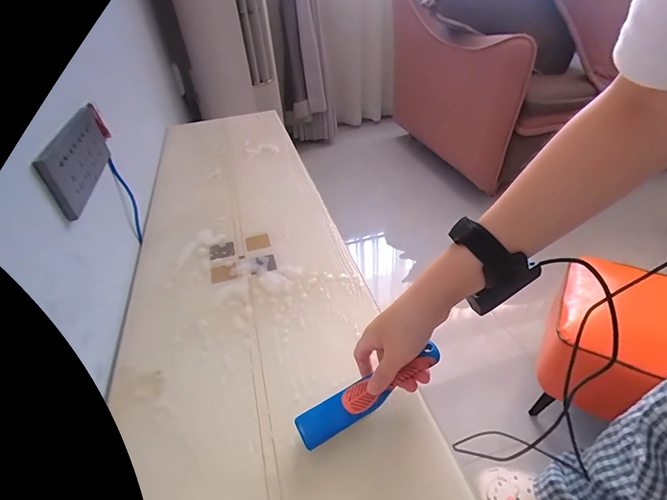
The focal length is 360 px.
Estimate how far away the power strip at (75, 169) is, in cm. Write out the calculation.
Edges: (89, 103), (69, 221)
True span ≈ 15.9 cm
Apparent span = √((89 − 69)² + (221 − 103)²) = 120 px
Depth = focal length × true span / apparent span = 360 × 15.9 / 120 = 47.7 cm
